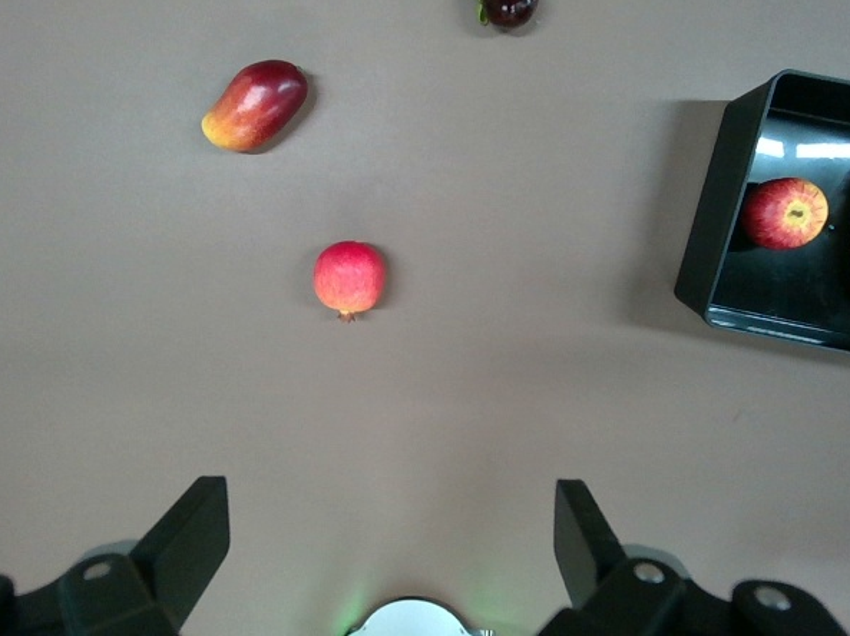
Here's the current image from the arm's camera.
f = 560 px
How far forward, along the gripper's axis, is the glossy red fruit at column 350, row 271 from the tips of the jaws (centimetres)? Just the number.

41.9

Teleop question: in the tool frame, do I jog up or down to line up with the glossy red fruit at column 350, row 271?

up

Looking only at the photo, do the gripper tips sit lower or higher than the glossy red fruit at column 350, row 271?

lower

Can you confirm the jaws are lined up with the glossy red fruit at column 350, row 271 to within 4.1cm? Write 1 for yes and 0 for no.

0

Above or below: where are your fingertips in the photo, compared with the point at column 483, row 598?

above

